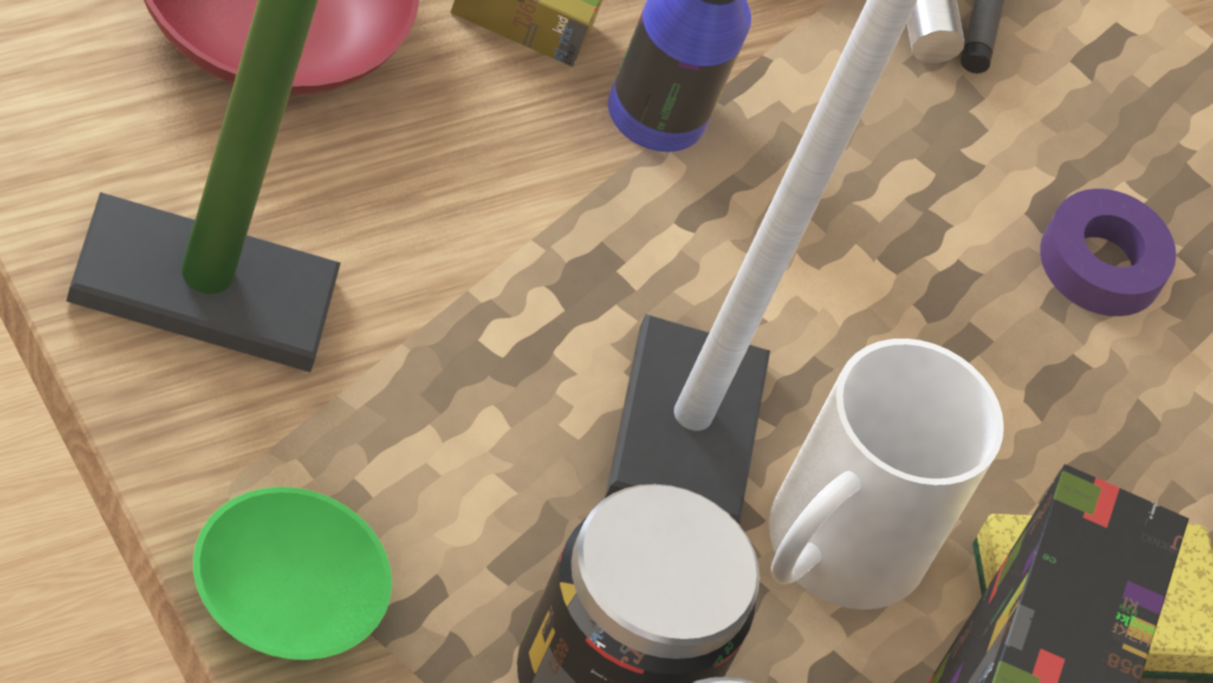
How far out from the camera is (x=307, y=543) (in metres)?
1.779

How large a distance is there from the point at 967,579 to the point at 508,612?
0.735 ft

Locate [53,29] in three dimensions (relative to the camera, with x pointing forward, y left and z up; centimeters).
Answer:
(191.5, 26.4, 14.8)

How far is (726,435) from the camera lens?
1859 mm

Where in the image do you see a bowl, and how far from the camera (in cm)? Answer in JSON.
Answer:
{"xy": [292, 573], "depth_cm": 176.9}

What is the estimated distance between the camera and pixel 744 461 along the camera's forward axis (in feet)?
6.078

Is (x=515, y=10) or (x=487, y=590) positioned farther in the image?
(x=515, y=10)

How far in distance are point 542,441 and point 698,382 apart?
7.9 centimetres

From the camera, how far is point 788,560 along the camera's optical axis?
177.2cm

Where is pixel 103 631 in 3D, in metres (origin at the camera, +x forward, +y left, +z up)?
(2.457, 0.307, -0.177)

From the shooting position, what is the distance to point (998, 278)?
1975 mm

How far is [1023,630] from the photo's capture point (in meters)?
1.621

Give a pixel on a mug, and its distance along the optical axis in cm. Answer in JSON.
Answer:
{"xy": [868, 505], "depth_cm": 177.7}

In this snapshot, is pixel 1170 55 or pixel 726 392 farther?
pixel 1170 55

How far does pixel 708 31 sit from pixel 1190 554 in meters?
0.334

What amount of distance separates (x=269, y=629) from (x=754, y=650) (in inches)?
8.76

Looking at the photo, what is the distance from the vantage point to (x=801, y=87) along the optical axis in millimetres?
2014

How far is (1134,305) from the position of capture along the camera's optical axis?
6.482 feet

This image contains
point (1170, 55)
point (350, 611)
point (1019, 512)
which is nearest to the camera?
point (350, 611)
